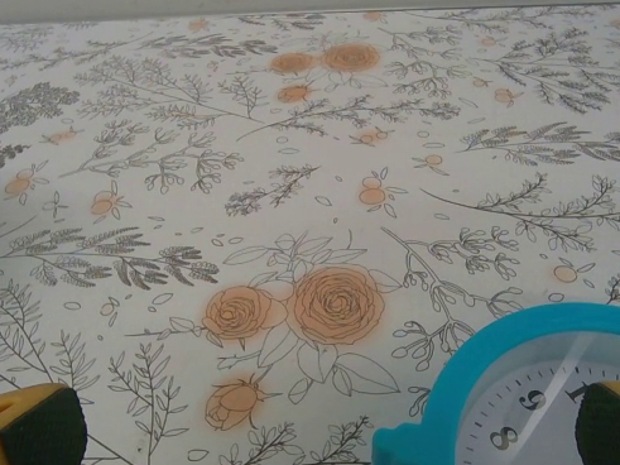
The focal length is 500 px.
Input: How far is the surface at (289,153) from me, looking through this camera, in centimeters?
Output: 27.8
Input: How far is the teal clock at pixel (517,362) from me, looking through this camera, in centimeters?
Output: 14.9
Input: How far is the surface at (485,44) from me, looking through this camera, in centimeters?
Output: 34.0
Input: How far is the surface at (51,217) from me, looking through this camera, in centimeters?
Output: 26.0
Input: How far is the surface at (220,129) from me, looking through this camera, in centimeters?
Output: 29.9
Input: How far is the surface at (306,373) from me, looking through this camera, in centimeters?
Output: 18.8
